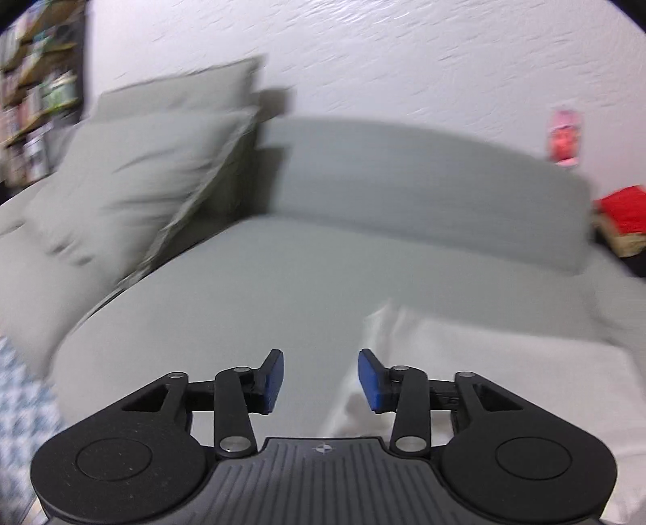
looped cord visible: NO.
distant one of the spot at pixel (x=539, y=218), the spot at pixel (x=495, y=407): The spot at pixel (x=539, y=218).
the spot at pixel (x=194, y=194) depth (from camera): 51.2 cm.
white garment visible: YES.
